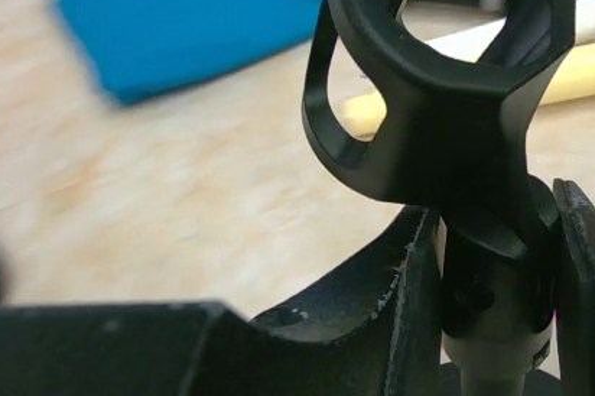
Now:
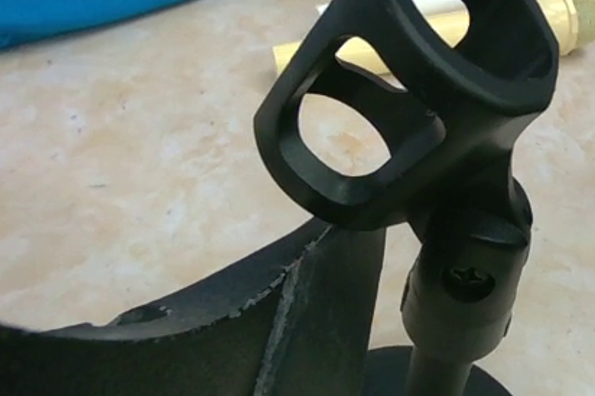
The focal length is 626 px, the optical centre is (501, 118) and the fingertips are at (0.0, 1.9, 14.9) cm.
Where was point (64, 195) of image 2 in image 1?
[164, 245]
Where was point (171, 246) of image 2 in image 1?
[243, 297]
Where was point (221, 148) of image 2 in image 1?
[297, 200]
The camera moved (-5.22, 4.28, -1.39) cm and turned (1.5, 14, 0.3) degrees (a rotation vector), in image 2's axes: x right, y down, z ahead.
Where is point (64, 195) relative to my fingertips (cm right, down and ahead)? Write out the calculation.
Same point in image 1: (164, 245)
Lens distortion: small
Without the rotation = (164, 245) rotated by (-1.5, -14, -0.3) degrees = (-71, 291)
Shift in x = -71 - 64 = -135 px
Pixels from centre = -71 - 501 = -572 px
Depth = (focal length * move right - pixels from centre * move ahead) / shift = (626 * (-5.22) - (-572) * (-1.39)) / (-135) = (-3267.72 - 795.08) / (-135) = -4062.8 / (-135) = 30.1 cm
Right of the camera ~ -21.3 cm
Down from the camera ~ 3.8 cm
From the fingertips = (right, down, depth) - fingertips = (-21.3, 3.8, 30.1) - (0.0, 1.9, 14.9) = (-21.3, 1.9, 15.2) cm
Would closing now pinch that exact spot? no
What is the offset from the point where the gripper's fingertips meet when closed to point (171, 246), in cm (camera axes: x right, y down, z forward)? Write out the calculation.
Same point in image 1: (243, 297)
Lens distortion: small
Without the rotation = (243, 297) rotated by (-1.5, -14, -0.3) degrees = (37, 345)
Shift in x = 37 - 171 = -134 px
Pixels from centre = 37 - 501 = -464 px
Depth = (focal length * move right - pixels from centre * move ahead) / shift = (626 * (-5.22) - (-464) * (-1.39)) / (-134) = (-3267.72 - 644.96) / (-134) = -3912.68 / (-134) = 29.2 cm
Right of the camera ~ -15.5 cm
Down from the camera ~ 6.0 cm
From the fingertips = (right, down, depth) - fingertips = (-15.5, 6.0, 29.2) - (0.0, 1.9, 14.9) = (-15.5, 4.1, 14.3) cm
Would closing now pinch that exact spot? no
